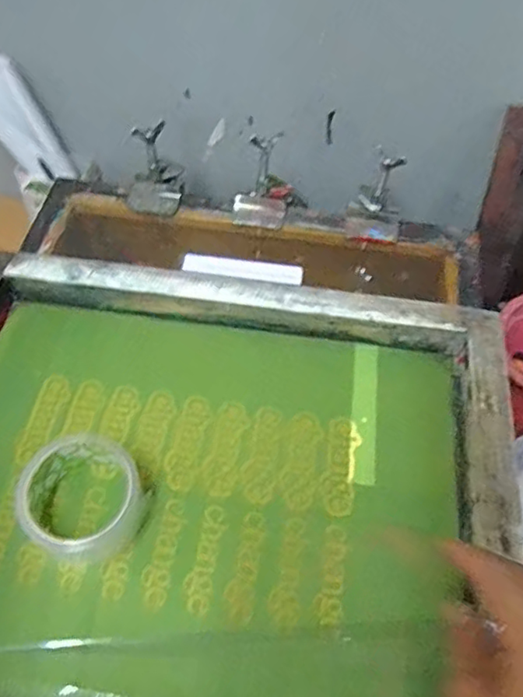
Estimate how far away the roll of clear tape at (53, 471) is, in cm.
47.7
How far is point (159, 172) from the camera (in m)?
0.64
